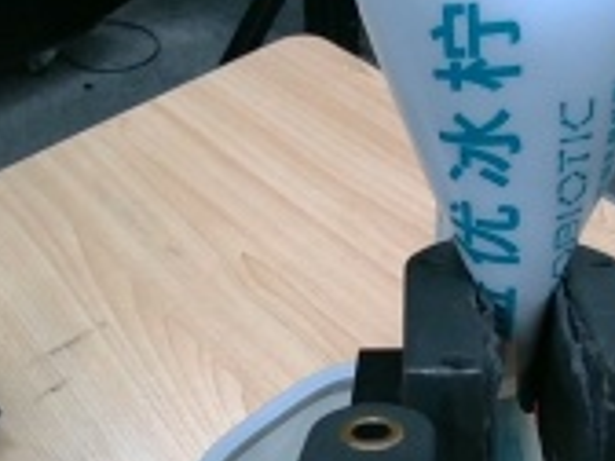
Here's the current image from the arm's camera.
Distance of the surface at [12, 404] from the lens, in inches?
15.2 in
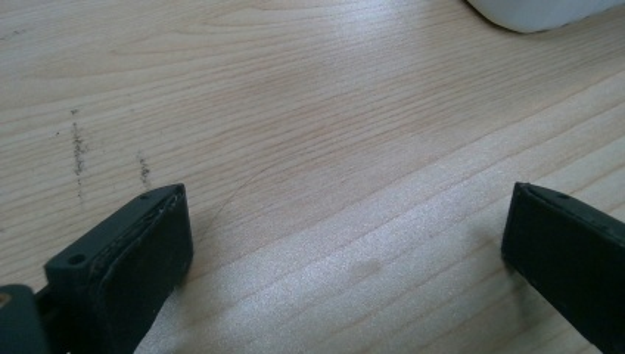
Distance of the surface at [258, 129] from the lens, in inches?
4.5 in
